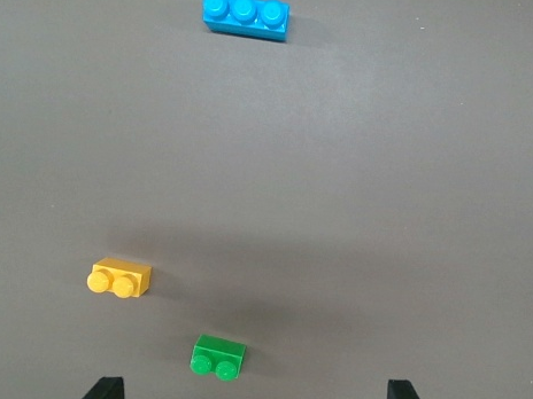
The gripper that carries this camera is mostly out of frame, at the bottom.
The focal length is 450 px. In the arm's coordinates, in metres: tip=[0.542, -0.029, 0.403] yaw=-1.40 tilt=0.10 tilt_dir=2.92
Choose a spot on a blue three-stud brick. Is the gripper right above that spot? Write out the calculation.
Blue three-stud brick: at (246, 17)
Spot straight below the gripper: (291, 211)
Gap right in the image ≈ -0.045 m
Gap up in the image ≈ 0.224 m
Image right, in the arm's axes = (cos(yaw), sin(yaw)) = (cos(-1.40), sin(-1.40)) = (0.170, -0.985)
Image up, in the arm's axes = (-sin(yaw), cos(yaw)) = (0.985, 0.170)
Move = gap right * image right + gap up * image up = -0.045 * (0.170, -0.985) + 0.224 * (0.985, 0.170) = (0.213, 0.082) m
New position = tip + move = (0.542, -0.029) + (0.213, 0.082) = (0.755, 0.053) m
Length of the move = sqrt(0.213^2 + 0.082^2) = 0.228 m
Lined up (within 0.02 m)? 0.228 >= 0.02, so no
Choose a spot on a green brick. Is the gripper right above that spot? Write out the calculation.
Green brick: at (219, 356)
Spot straight below the gripper: (291, 211)
Gap right in the image ≈ -0.090 m
Gap up in the image ≈ -0.176 m
Image right, in the arm's axes = (cos(yaw), sin(yaw)) = (cos(-1.40), sin(-1.40)) = (0.170, -0.985)
Image up, in the arm's axes = (-sin(yaw), cos(yaw)) = (0.985, 0.170)
Move = gap right * image right + gap up * image up = -0.090 * (0.170, -0.985) + (-0.176) * (0.985, 0.170) = (-0.189, 0.059) m
New position = tip + move = (0.542, -0.029) + (-0.189, 0.059) = (0.353, 0.030) m
Length of the move = sqrt((-0.189)^2 + 0.059^2) = 0.198 m
Lined up (within 0.02 m)? 0.198 >= 0.02, so no
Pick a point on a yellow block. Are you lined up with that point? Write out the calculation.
Yellow block: at (123, 279)
Spot straight below the gripper: (291, 211)
Gap right in the image ≈ -0.202 m
Gap up in the image ≈ -0.073 m
Image right, in the arm's axes = (cos(yaw), sin(yaw)) = (cos(-1.40), sin(-1.40)) = (0.170, -0.985)
Image up, in the arm's axes = (-sin(yaw), cos(yaw)) = (0.985, 0.170)
Move = gap right * image right + gap up * image up = -0.202 * (0.170, -0.985) + (-0.073) * (0.985, 0.170) = (-0.106, 0.187) m
New position = tip + move = (0.542, -0.029) + (-0.106, 0.187) = (0.436, 0.158) m
Length of the move = sqrt((-0.106)^2 + 0.187^2) = 0.215 m
Lined up (within 0.02 m)? 0.215 >= 0.02, so no
